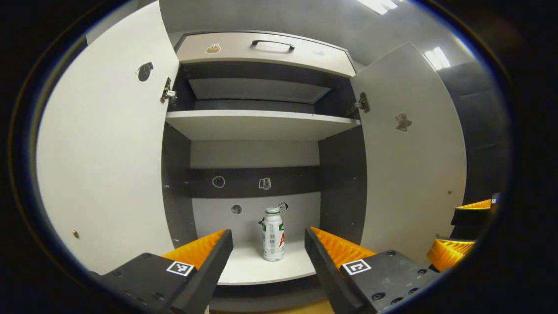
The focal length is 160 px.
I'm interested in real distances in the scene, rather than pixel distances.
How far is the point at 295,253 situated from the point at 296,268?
9.5cm

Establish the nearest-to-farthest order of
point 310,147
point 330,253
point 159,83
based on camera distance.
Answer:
1. point 330,253
2. point 159,83
3. point 310,147

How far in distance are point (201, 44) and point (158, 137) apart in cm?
30.9

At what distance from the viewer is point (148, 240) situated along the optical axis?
0.479ft

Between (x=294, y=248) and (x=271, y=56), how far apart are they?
2.234 ft

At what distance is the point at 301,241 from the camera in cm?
53.7

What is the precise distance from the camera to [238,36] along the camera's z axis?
12.28 inches

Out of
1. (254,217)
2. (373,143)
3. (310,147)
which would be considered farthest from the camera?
(310,147)

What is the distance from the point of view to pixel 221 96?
1.773ft

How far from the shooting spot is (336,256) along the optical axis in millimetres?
92

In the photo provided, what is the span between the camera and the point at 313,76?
0.404m

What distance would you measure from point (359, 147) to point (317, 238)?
14.07 inches

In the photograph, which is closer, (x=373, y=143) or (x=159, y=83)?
(x=159, y=83)

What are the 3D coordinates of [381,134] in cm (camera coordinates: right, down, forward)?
(24.3, -5.9, 31.7)

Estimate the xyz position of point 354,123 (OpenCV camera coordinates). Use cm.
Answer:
(21.5, -10.5, 40.2)

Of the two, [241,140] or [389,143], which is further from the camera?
[241,140]

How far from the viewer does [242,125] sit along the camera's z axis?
39.5 cm

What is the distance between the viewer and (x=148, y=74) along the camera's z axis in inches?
5.99

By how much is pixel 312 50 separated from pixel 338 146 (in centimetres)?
35.8

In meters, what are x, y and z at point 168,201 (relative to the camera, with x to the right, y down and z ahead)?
(-0.247, 0.117, 0.284)

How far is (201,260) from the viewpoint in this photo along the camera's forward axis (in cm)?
8.4

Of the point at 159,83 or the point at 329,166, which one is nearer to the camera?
the point at 159,83

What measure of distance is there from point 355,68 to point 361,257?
21.43 inches
